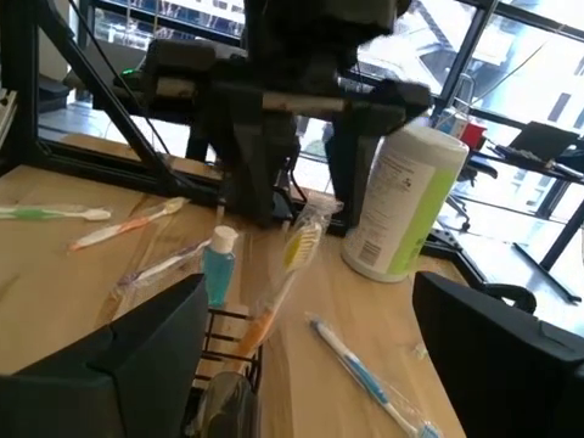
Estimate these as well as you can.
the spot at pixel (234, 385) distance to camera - 9.3 inches
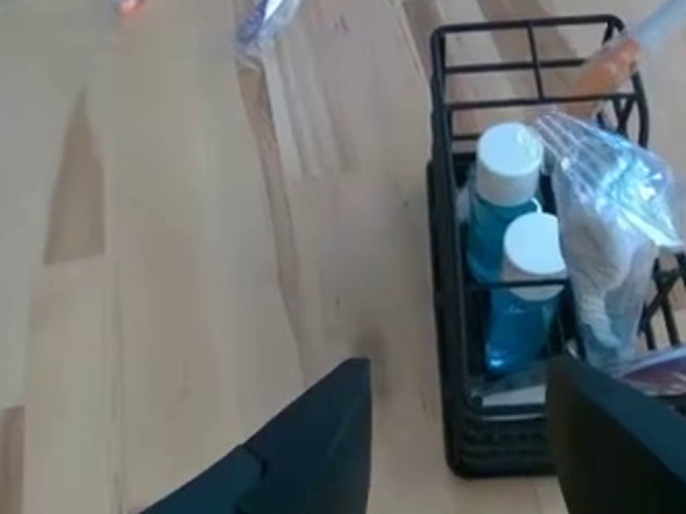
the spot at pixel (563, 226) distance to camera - 7.9 inches
